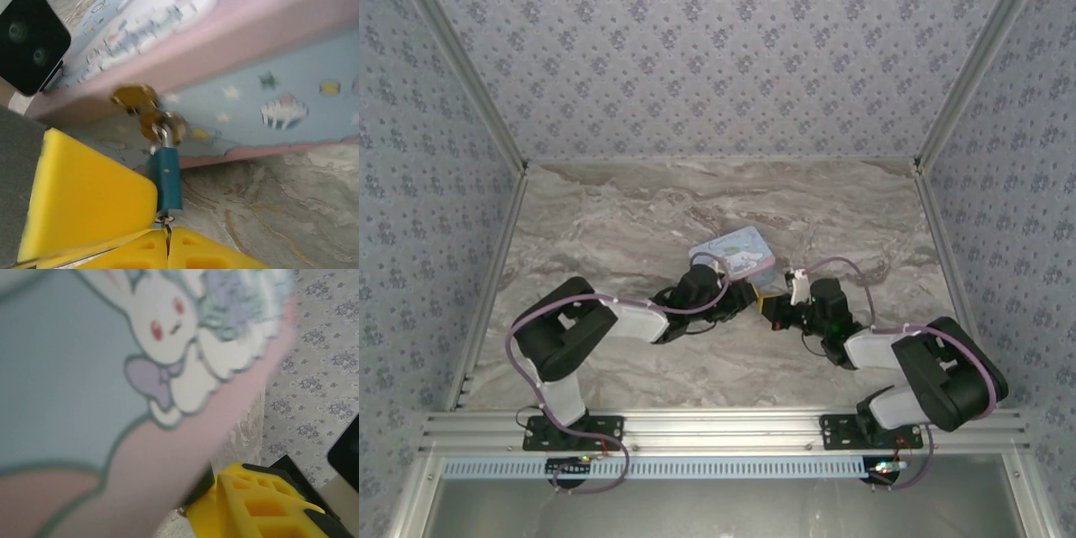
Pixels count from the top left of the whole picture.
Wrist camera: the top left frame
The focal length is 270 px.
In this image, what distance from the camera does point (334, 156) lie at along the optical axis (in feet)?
0.437

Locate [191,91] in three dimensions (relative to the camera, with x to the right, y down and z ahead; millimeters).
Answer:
(4, -15, 97)

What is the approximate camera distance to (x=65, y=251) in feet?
0.229

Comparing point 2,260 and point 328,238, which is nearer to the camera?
point 2,260

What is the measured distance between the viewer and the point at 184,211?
0.167 metres

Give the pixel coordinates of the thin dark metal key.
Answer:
(167,229)

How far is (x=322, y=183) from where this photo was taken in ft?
0.430

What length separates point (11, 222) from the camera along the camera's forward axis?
0.205ft

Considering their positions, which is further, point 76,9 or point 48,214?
point 76,9

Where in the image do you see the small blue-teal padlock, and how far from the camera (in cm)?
(167,176), 9.3 cm

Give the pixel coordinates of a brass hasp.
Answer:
[148,109]

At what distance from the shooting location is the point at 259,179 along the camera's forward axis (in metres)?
0.149

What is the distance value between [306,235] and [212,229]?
4.8 centimetres

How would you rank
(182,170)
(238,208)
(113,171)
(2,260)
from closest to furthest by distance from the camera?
1. (2,260)
2. (113,171)
3. (238,208)
4. (182,170)

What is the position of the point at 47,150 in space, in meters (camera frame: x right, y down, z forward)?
(-0.035, 0.004, 0.069)

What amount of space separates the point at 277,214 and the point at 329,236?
2.3 cm

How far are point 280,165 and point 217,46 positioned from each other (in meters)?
0.090

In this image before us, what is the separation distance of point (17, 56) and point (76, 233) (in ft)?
0.260

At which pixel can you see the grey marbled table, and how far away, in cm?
(302, 217), 12.9 cm

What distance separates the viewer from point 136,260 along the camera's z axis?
70mm
